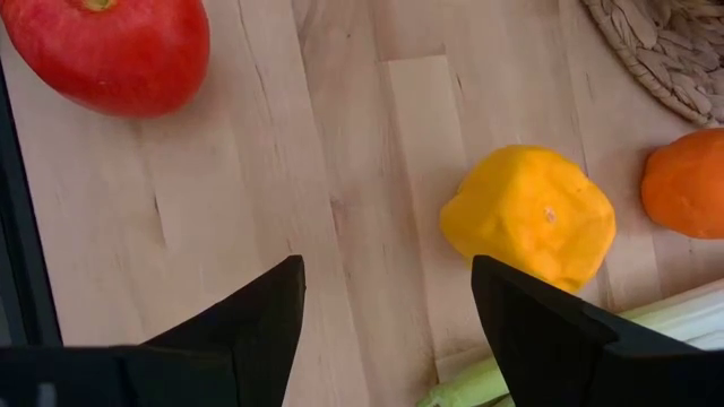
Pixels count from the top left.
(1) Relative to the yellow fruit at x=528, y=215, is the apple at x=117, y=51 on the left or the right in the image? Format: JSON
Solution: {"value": "left"}
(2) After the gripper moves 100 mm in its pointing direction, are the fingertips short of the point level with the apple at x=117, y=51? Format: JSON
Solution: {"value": false}
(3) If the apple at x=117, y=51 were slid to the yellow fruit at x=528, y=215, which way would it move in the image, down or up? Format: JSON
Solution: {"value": "down"}
